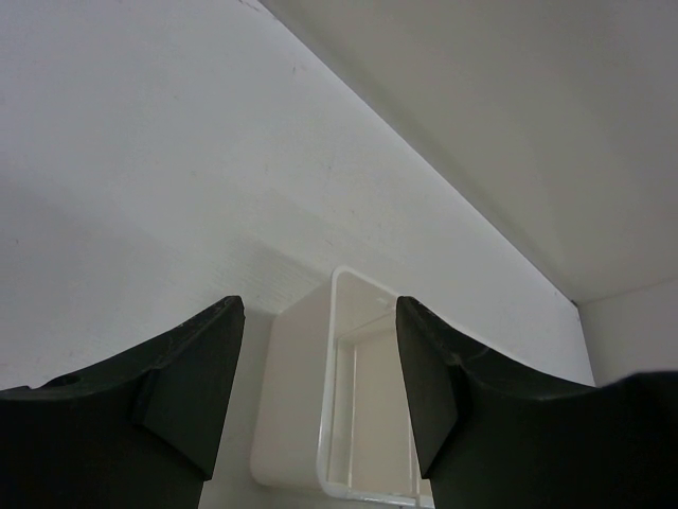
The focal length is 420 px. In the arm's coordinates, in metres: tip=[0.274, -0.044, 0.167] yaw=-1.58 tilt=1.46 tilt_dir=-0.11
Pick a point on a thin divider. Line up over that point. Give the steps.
Thin divider: at (352, 393)
Going straight down, the gripper lands at: (155, 392)
Error right in the image ≈ 0.167 m
Error up in the image ≈ 0.023 m
Image right, in the arm's axes = (cos(yaw), sin(yaw)) = (cos(-1.58), sin(-1.58)) = (-0.009, -1.000)
Image up, in the arm's axes = (-sin(yaw), cos(yaw)) = (1.000, -0.009)
Move = error right × image right + error up × image up = 0.167 × (-0.009, -1.000) + 0.023 × (1.000, -0.009) = (0.021, -0.167) m
New position = tip + move = (0.274, -0.044) + (0.021, -0.167) = (0.295, -0.211) m
Distance to move = √(0.021² + (-0.167)²) = 0.168 m
Lined up before moving (within 0.02 m)? 0.168 ≥ 0.02, so no
